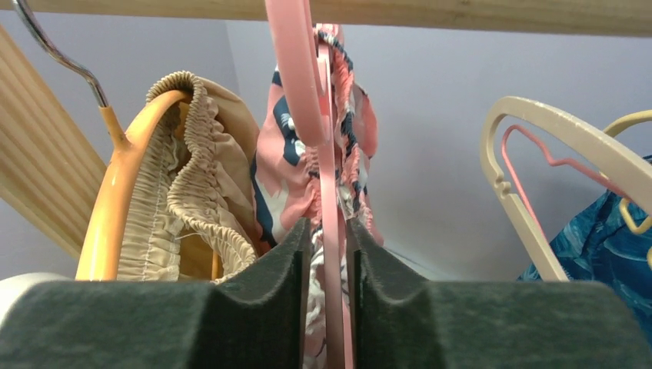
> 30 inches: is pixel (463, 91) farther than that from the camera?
No.
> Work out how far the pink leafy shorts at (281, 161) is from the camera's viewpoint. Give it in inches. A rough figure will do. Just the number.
7
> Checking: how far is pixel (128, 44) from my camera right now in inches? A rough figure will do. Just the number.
19
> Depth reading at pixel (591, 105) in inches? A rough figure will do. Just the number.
14
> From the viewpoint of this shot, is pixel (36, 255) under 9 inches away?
No.
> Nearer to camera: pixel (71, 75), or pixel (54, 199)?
pixel (54, 199)
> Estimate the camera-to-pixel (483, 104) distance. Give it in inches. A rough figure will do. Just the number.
17
